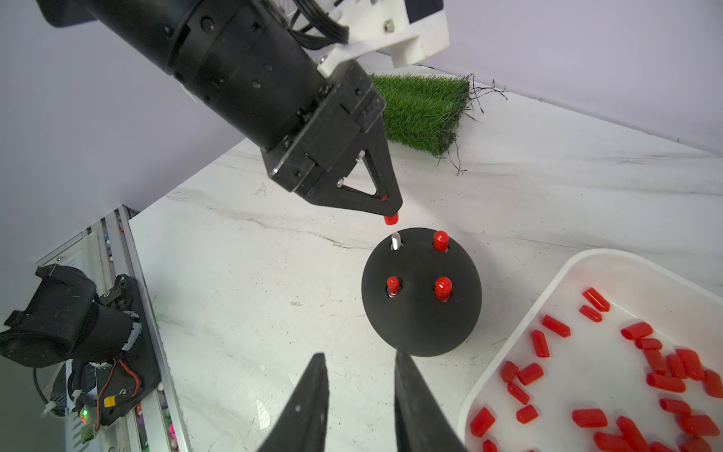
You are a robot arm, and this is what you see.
The horizontal offset in the image from the tool tip to the red cap seen at (443, 286) is 6 cm to the right.
The gap from the gripper tips to the white tray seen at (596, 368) is around 29 cm.
The axial distance from the jaws to the red cap seen at (443, 286) is 9 cm.
